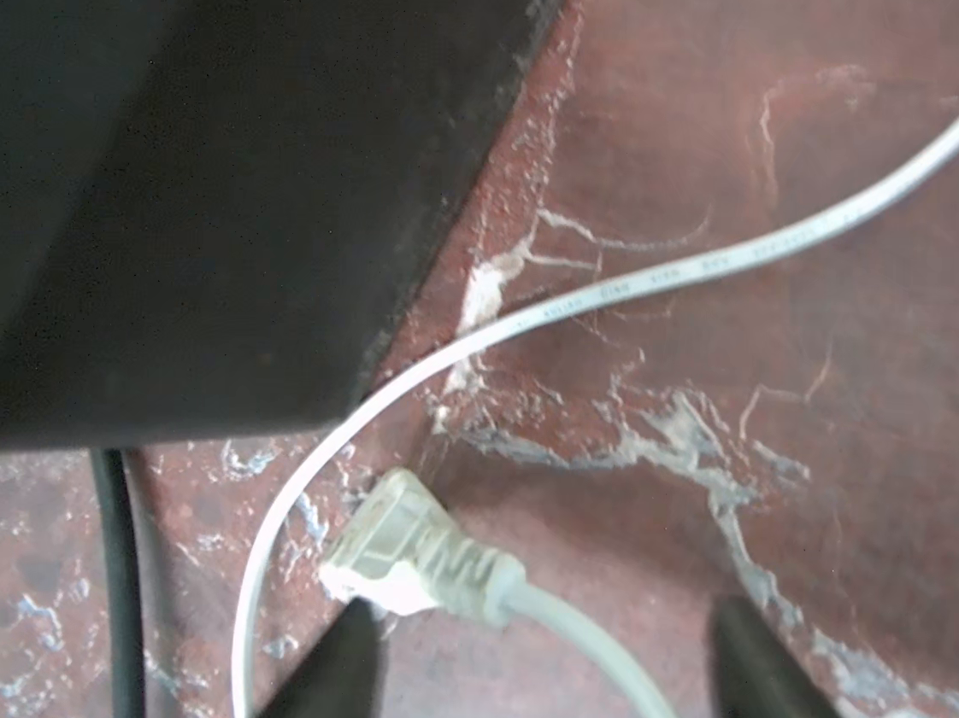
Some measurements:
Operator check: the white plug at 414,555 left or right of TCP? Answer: Left
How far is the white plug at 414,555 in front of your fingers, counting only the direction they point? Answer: Approx. 20 millimetres
